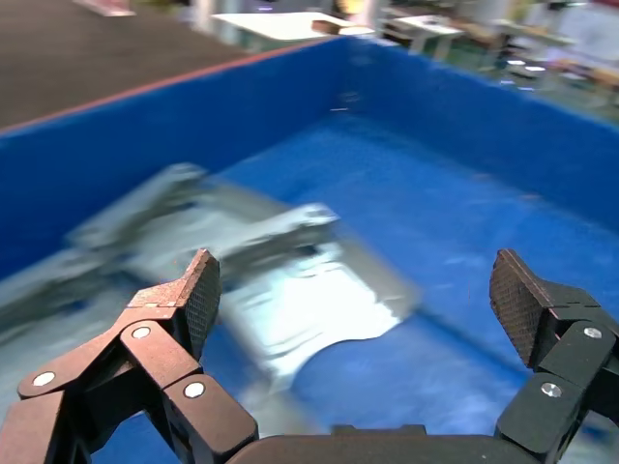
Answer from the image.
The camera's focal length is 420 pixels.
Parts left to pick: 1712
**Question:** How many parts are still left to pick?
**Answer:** 1712 parts

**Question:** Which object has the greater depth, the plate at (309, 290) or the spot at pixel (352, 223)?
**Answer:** spot at pixel (352, 223)

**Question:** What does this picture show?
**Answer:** An open black gripper reaches over a blue bin holding shiny grey metal-looking parts.

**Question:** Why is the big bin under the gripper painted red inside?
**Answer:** It isn't red; it's blue inside.

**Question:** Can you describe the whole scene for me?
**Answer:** A black two-fingered gripper is open above a large blue bin. Inside the bin are several silvery-grey metal-looking parts, blurred by motion. Beyond the bin, white tables and other out-of-focus items can be seen in a room.

